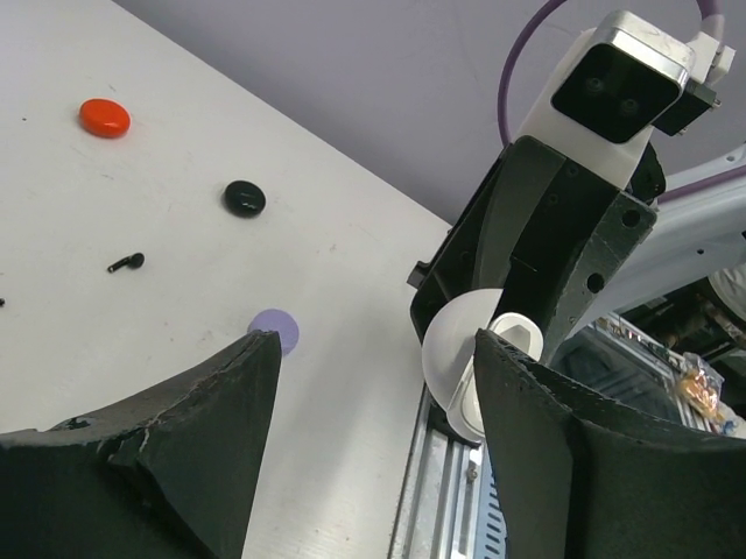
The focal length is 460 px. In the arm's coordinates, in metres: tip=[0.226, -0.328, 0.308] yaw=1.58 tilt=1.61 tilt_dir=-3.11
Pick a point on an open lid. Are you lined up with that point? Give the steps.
Open lid: at (455, 355)
Where the gripper would land, going straight down: (192, 534)
Offset right in the picture ~ 0.034 m
Offset up in the picture ~ 0.005 m
Picture right, in the arm's axes = (cos(yaw), sin(yaw)) = (cos(1.58), sin(1.58)) = (-0.009, 1.000)
Picture up, in the arm's axes = (-sin(yaw), cos(yaw)) = (-1.000, -0.009)
Move = offset right * picture right + offset up * picture up = 0.034 * (-0.009, 1.000) + 0.005 * (-1.000, -0.009) = (-0.005, 0.034) m
Target = tip + move = (0.226, -0.328) + (-0.005, 0.034) = (0.221, -0.294) m
Length of the move = sqrt((-0.005)**2 + 0.034**2) = 0.034 m
Lined up (within 0.02 m)? 0.034 >= 0.02, so no
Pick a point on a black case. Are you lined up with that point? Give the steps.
Black case: at (243, 198)
Where the gripper would land, going straight down: (192, 534)
Offset right in the picture ~ -0.043 m (measured parallel to the ground, though from here the point appears right of the landing spot)
Offset up in the picture ~ 0.343 m
Picture right, in the arm's axes = (cos(yaw), sin(yaw)) = (cos(1.58), sin(1.58)) = (-0.009, 1.000)
Picture up, in the arm's axes = (-sin(yaw), cos(yaw)) = (-1.000, -0.009)
Move = offset right * picture right + offset up * picture up = -0.043 * (-0.009, 1.000) + 0.343 * (-1.000, -0.009) = (-0.343, -0.046) m
Target = tip + move = (0.226, -0.328) + (-0.343, -0.046) = (-0.117, -0.374) m
Length of the move = sqrt((-0.343)**2 + (-0.046)**2) = 0.346 m
Lined up (within 0.02 m)? 0.346 >= 0.02, so no
